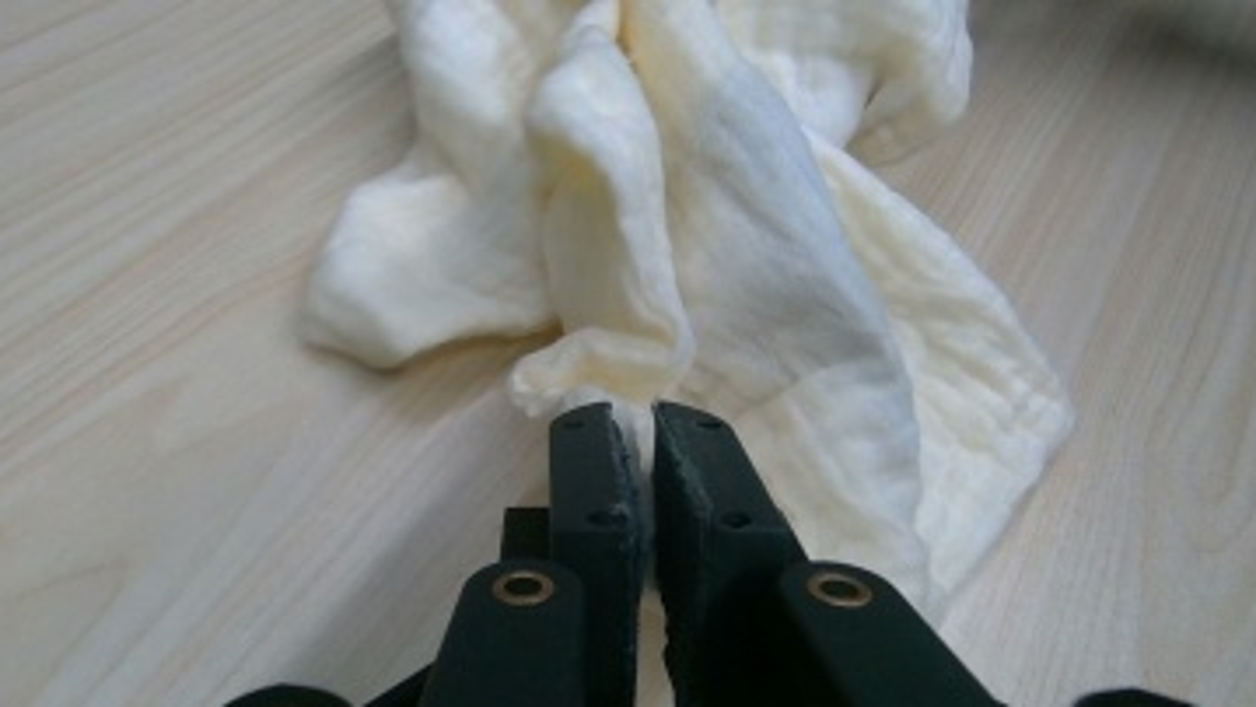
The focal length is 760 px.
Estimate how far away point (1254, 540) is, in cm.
16.2
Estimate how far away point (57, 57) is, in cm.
19.3
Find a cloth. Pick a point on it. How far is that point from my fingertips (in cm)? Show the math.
Where the fingertips would meet: pixel (631, 470), depth ≈ 11.4 cm
Cloth: pixel (631, 201), depth ≈ 11.9 cm
Ahead = object depth - fingertip depth = 11.9 - 11.4 = 0.5 cm
Right of the fingertips ≈ 0.1 cm
Down from the fingertips ≈ -4.2 cm
Straight-line distance = sqrt(ahead^2 + right^2 + down^2) = sqrt(0.5^2 + 0.1^2 + (-4.2)^2) = 4.2 cm
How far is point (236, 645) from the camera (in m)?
0.13
